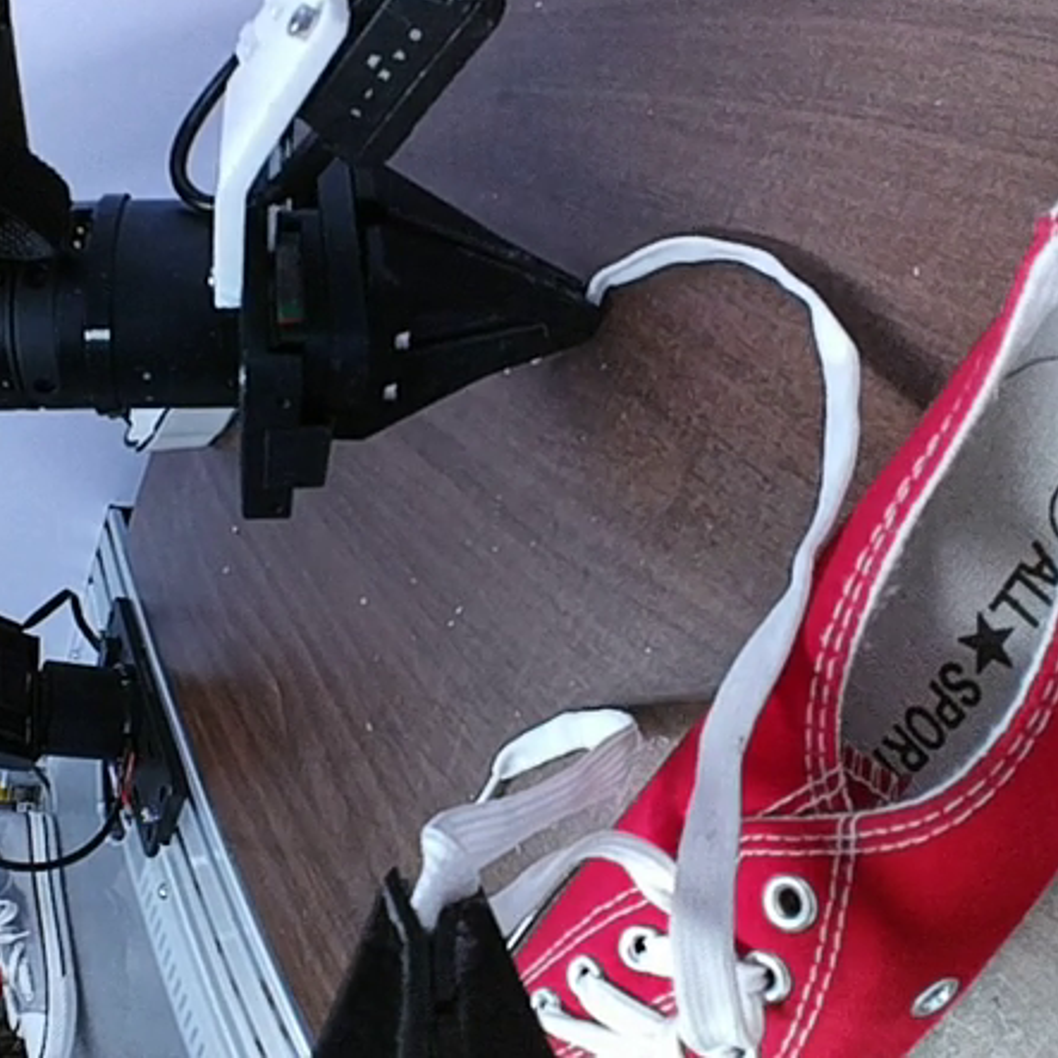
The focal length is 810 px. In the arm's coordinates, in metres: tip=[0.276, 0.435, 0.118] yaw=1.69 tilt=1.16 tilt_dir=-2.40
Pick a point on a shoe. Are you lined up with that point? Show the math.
Shoe: at (903, 753)
Going straight down, the gripper lands at: (666, 880)
Error right in the picture ≈ 0.030 m
Error up in the picture ≈ 0.017 m
Picture right, in the arm's axes = (cos(yaw), sin(yaw)) = (cos(1.69), sin(1.69)) = (-0.119, 0.993)
Picture up, in the arm's axes = (-sin(yaw), cos(yaw)) = (-0.993, -0.119)
Move = error right × picture right + error up × picture up = 0.030 × (-0.119, 0.993) + 0.017 × (-0.993, -0.119) = (-0.020, 0.028) m
Target = tip + move = (0.276, 0.435) + (-0.020, 0.028) = (0.256, 0.463) m
Length of the move = √((-0.020)² + 0.028²) = 0.034 m
Lined up (within 0.02 m)? 0.034 ≥ 0.02, so no
